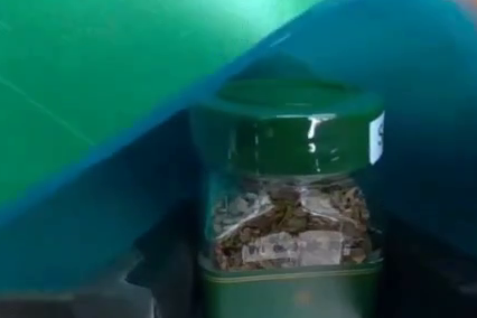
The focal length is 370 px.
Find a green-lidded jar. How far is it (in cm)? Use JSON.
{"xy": [289, 132], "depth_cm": 7.2}
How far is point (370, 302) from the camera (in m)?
0.080
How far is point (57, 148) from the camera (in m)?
0.124
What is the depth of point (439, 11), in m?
0.126
